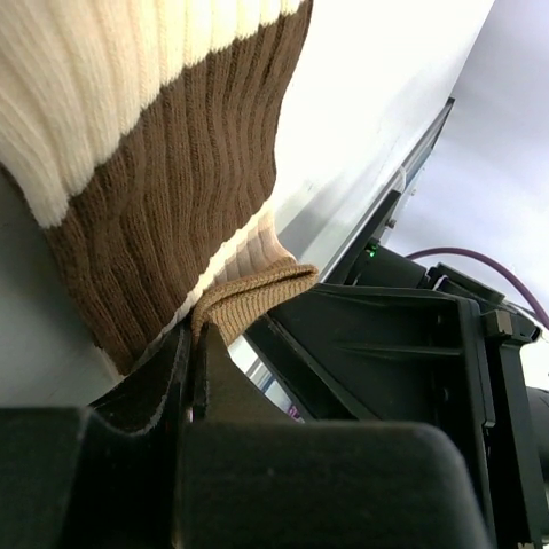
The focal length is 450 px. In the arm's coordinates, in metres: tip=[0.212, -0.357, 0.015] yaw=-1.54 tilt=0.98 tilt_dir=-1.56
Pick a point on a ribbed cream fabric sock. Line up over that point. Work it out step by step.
Ribbed cream fabric sock: at (127, 111)
Where the gripper would land: (177, 318)
Gap right in the image ≈ -0.017 m
Gap up in the image ≈ 0.090 m
Image right, in the arm's axes = (cos(yaw), sin(yaw)) = (cos(-1.54), sin(-1.54)) = (0.031, -1.000)
Image up, in the arm's axes = (-sin(yaw), cos(yaw)) = (1.000, 0.031)
Move = gap right * image right + gap up * image up = -0.017 * (0.031, -1.000) + 0.090 * (1.000, 0.031) = (0.089, 0.020) m
Target = tip + move = (0.212, -0.357) + (0.089, 0.020) = (0.301, -0.337) m
Distance to move = sqrt(0.089^2 + 0.020^2) = 0.091 m
Lined up before moving (within 0.02 m)? 0.091 >= 0.02, so no
